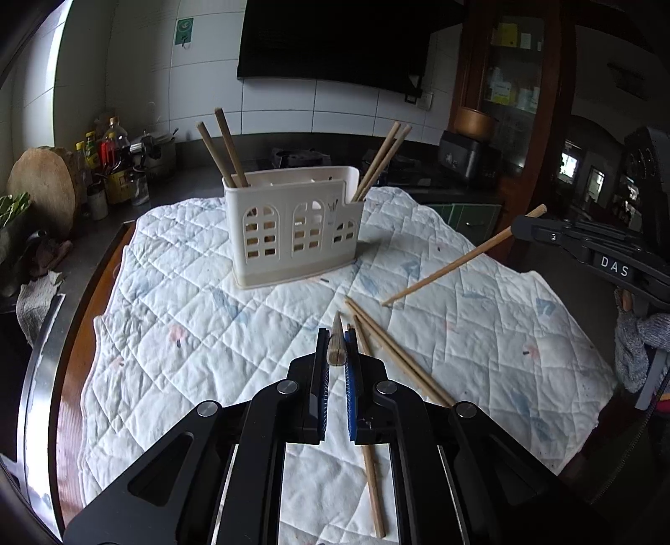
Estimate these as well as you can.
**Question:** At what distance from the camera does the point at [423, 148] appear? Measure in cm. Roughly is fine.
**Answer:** Roughly 131 centimetres from the viewpoint.

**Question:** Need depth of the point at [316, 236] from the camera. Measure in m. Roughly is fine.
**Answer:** 0.34 metres or so.

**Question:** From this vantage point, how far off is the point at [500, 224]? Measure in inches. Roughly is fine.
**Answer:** Roughly 45 inches.

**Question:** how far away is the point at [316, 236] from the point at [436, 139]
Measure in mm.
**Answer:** About 1370 millimetres, straight-line.

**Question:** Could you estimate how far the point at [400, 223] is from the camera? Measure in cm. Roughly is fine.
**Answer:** It's 55 centimetres away.

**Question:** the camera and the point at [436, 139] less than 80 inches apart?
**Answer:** Yes

